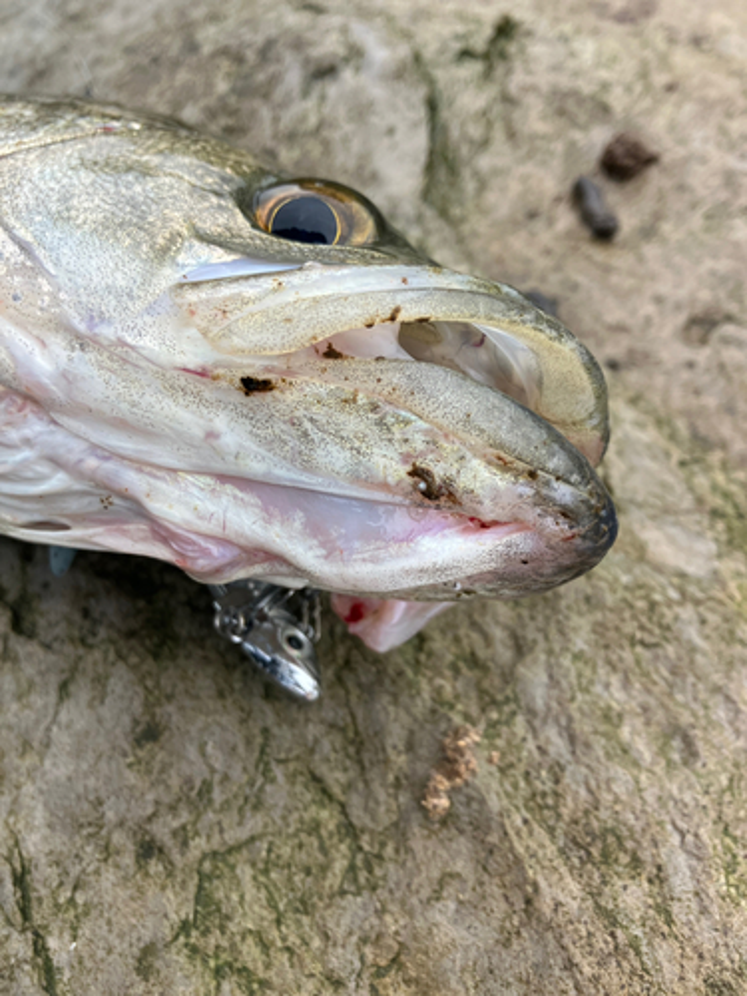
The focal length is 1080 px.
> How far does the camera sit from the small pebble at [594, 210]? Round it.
0.21 m
